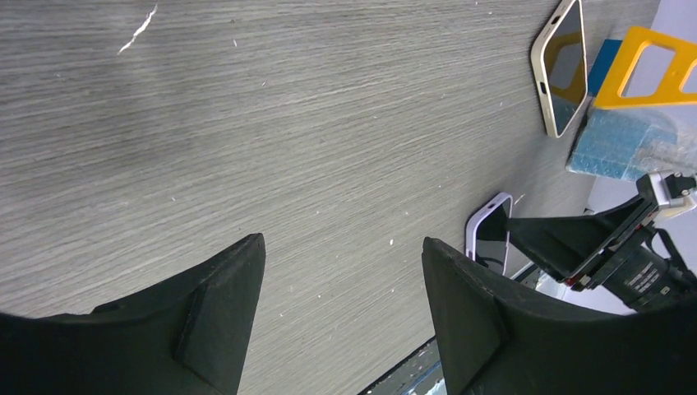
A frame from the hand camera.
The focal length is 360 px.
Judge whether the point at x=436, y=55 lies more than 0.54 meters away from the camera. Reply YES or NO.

NO

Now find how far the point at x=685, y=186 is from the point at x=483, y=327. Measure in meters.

~0.406 meters

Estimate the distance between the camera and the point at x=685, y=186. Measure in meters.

~0.349 meters

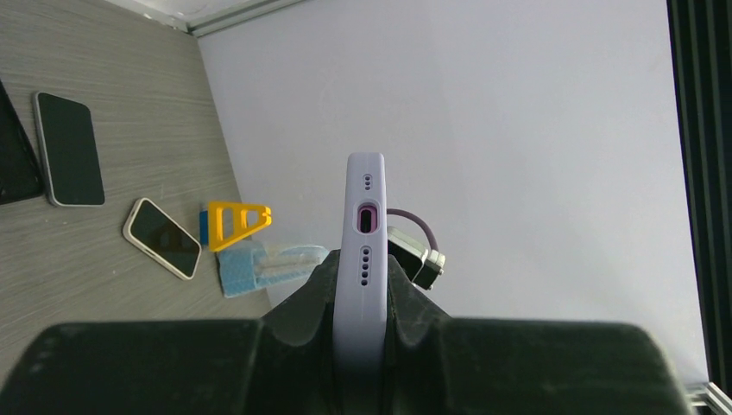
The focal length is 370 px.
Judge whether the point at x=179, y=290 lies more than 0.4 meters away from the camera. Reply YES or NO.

YES

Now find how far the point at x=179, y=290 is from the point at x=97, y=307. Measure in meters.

~0.153 meters

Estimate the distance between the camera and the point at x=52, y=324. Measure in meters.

~0.434 meters

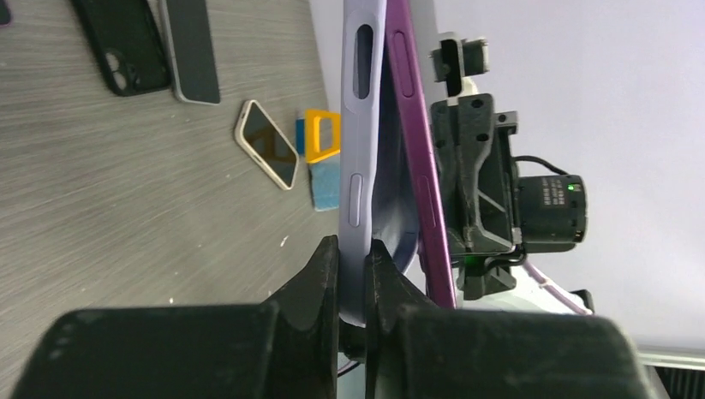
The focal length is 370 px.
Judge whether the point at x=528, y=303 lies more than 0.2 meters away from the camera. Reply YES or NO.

YES

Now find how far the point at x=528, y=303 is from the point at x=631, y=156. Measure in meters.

~0.510 meters

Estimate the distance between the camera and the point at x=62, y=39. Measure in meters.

~0.313 meters

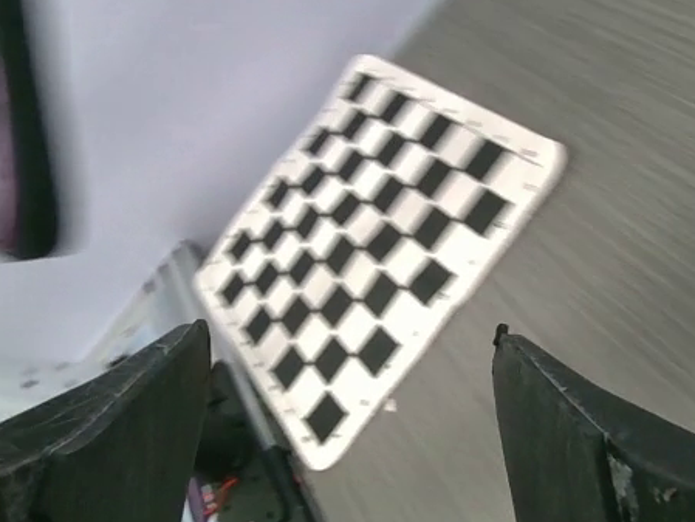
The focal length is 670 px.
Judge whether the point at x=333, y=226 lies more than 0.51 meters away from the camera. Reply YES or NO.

YES

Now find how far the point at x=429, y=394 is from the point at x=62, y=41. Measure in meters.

~0.492 meters

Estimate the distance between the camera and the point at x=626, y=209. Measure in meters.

~0.477 meters

